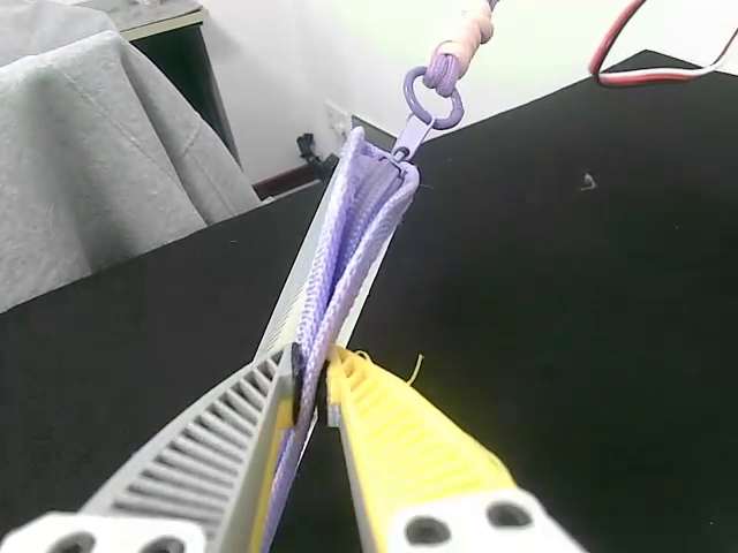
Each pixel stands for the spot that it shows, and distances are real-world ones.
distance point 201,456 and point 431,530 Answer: 41 mm.
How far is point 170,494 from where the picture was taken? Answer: 82 mm.
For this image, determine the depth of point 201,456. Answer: 90 mm.
